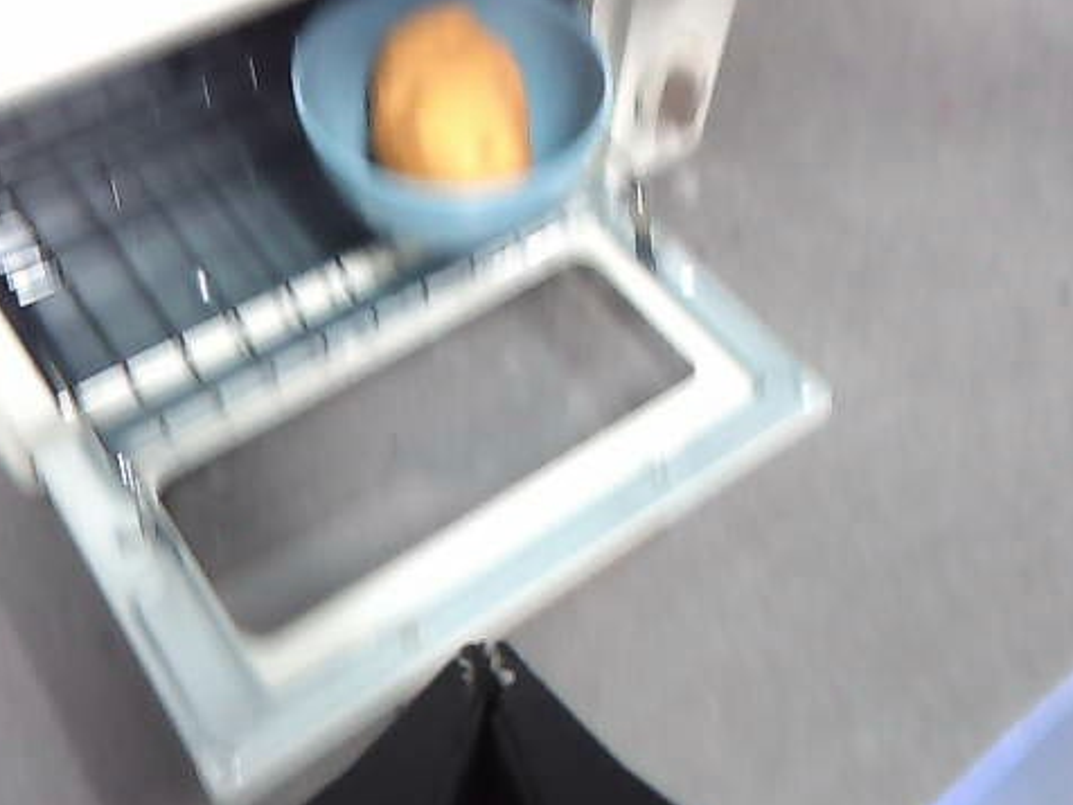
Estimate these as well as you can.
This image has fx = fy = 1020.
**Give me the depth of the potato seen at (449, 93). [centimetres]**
40.0

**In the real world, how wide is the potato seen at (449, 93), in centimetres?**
6.3

